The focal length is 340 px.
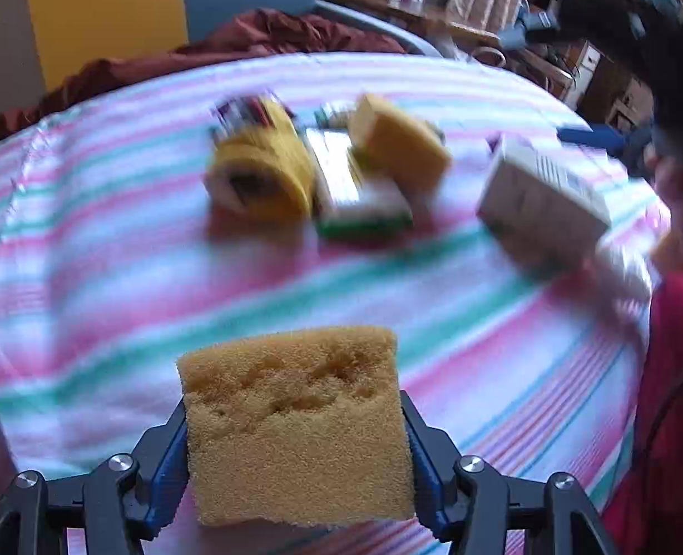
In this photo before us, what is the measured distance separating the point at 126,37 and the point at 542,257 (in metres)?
0.91

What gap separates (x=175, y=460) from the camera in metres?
0.07

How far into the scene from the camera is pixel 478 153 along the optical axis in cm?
29.9

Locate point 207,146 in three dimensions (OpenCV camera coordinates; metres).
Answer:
(-0.097, -0.101, 0.231)

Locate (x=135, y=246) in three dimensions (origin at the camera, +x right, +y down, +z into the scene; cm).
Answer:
(-11.3, -1.9, 16.6)

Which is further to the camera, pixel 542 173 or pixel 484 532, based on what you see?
pixel 542 173

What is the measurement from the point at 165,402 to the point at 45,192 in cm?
21.0

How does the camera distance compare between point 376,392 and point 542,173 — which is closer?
point 376,392

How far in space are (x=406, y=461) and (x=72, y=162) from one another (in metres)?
0.31

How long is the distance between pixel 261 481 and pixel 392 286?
0.411ft

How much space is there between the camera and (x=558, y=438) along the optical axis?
141 millimetres

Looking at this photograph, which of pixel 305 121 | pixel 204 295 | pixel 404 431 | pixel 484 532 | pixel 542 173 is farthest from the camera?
pixel 305 121

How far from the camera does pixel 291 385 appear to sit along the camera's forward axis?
87 millimetres

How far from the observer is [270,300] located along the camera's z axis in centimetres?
16.1

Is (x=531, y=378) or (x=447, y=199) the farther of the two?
(x=447, y=199)

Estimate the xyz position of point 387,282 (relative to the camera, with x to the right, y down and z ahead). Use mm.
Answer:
(24, 2, 181)

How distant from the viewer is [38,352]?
12.1cm

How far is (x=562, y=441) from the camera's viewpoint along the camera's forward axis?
140 mm

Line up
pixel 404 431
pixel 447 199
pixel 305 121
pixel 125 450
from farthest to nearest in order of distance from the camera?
pixel 305 121
pixel 447 199
pixel 125 450
pixel 404 431

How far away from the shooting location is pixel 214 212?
0.19 meters

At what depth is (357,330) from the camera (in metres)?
0.10

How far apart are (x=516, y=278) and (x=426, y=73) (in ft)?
1.22

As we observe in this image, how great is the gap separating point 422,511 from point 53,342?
0.592ft
